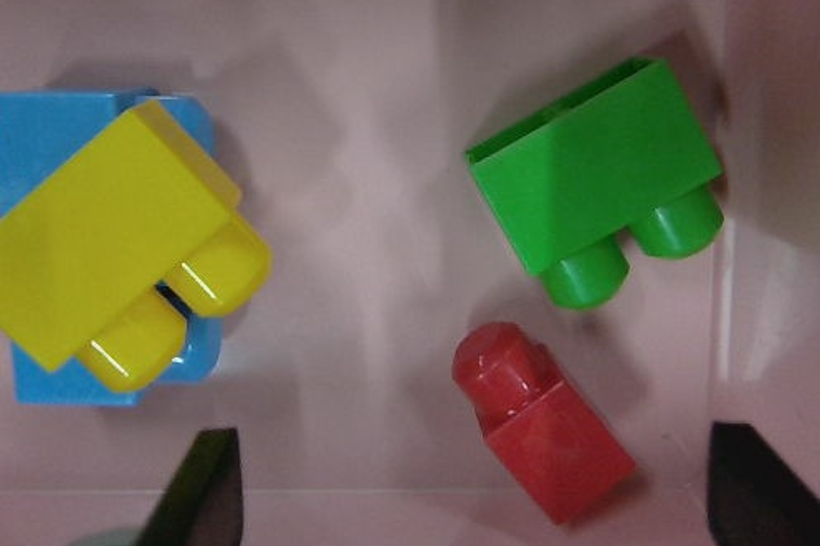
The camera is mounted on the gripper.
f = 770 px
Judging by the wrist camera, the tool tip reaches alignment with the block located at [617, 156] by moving up.
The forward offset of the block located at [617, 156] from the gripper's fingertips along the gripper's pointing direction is 64mm.
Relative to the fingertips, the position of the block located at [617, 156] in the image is higher.
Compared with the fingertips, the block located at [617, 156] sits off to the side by 46mm right.
